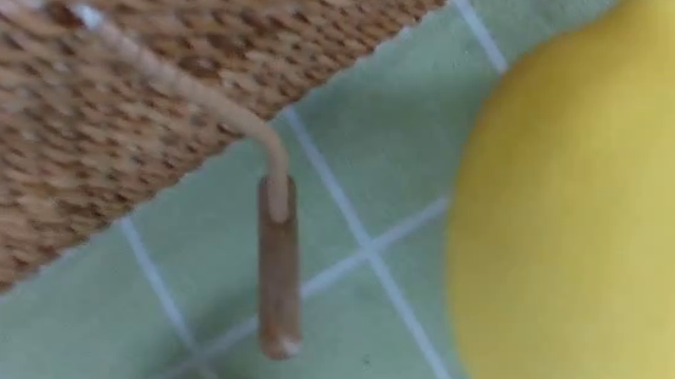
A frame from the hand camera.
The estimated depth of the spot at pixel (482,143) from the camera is 7.5 inches.
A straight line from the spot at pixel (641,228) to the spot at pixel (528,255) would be 0.8 inches long.
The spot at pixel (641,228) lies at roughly 6.4 inches from the camera.
